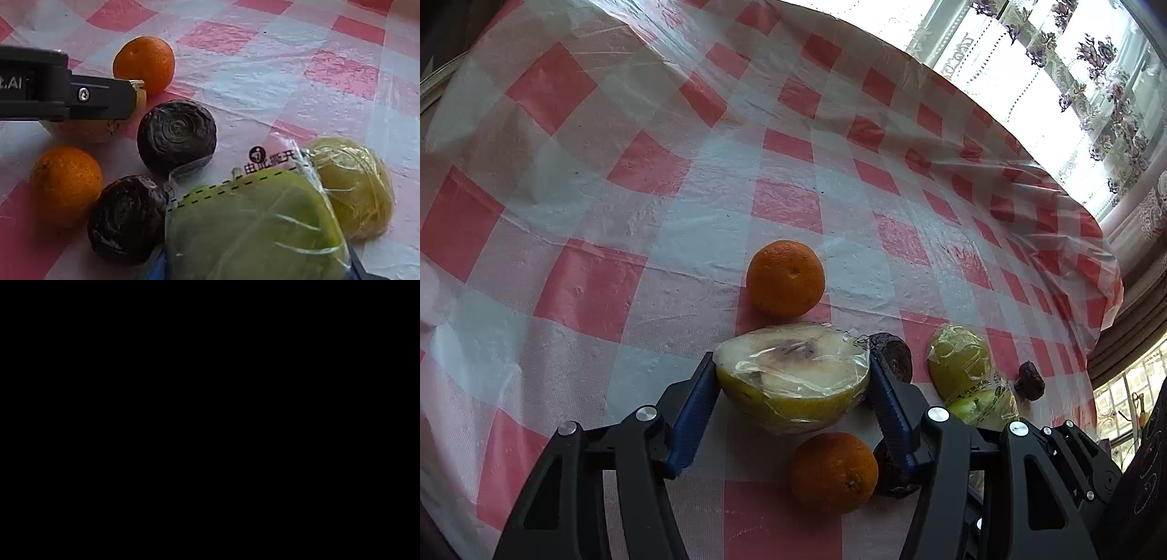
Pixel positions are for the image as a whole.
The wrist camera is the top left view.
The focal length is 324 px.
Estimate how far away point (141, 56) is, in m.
0.183
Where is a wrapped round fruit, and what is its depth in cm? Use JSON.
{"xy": [352, 186], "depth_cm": 13.4}
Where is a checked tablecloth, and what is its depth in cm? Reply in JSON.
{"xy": [360, 45], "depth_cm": 28.8}
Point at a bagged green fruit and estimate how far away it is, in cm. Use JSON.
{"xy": [256, 259], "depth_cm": 9.9}
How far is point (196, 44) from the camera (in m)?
0.256
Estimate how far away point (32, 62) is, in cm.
7.1
